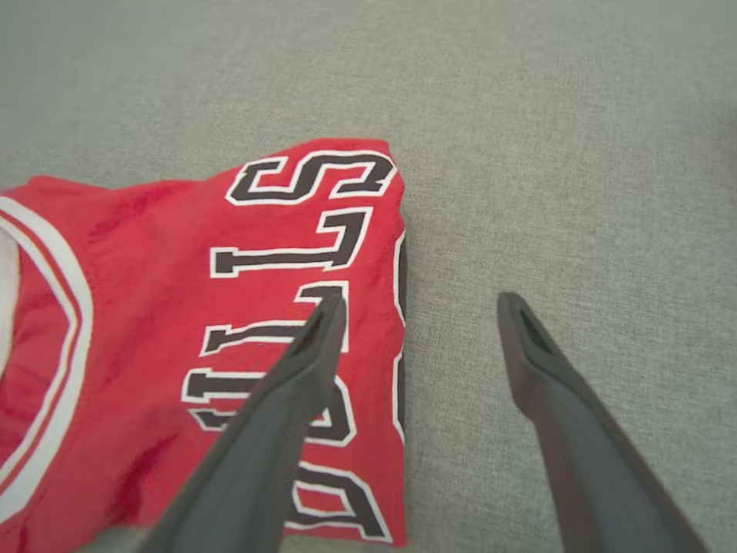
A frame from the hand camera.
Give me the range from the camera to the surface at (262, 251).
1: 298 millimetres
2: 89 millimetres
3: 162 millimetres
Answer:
3
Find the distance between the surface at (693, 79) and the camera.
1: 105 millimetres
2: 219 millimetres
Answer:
2
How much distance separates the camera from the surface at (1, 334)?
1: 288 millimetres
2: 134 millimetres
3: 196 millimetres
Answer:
3
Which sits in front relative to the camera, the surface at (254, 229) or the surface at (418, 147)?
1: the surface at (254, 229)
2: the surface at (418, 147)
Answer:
1
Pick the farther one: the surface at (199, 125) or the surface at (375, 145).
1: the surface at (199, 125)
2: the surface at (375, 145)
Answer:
1
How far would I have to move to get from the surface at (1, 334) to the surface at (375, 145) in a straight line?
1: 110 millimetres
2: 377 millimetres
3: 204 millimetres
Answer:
3
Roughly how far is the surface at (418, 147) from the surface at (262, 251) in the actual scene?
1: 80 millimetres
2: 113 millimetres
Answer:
2
